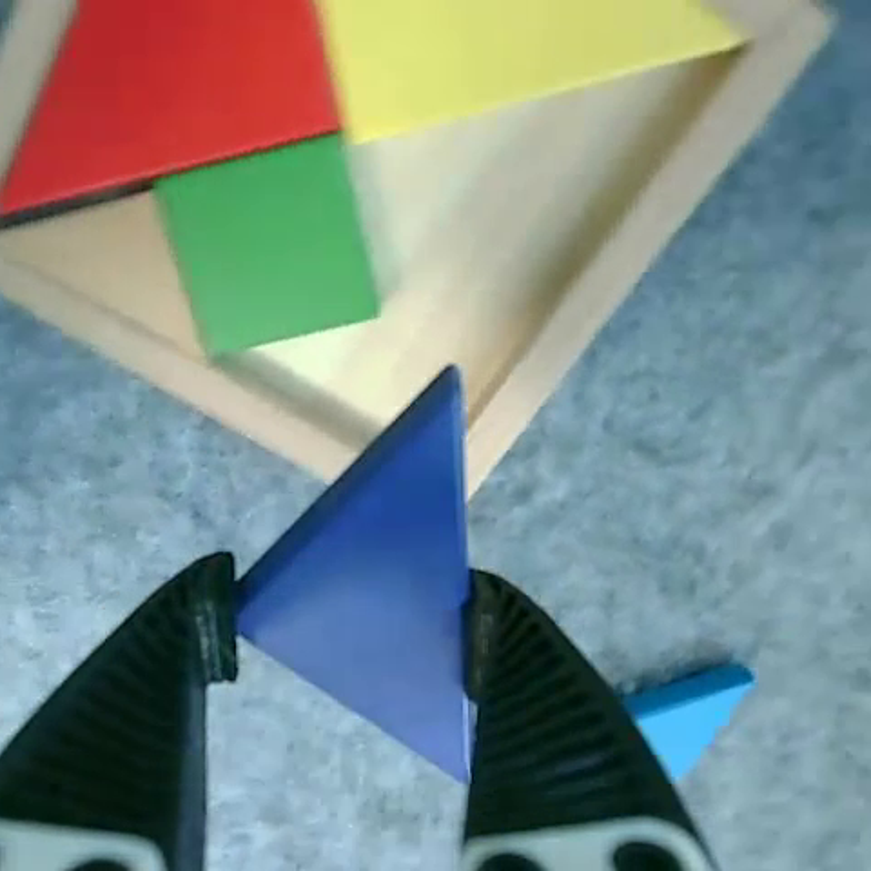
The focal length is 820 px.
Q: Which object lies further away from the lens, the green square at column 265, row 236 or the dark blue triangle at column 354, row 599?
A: the green square
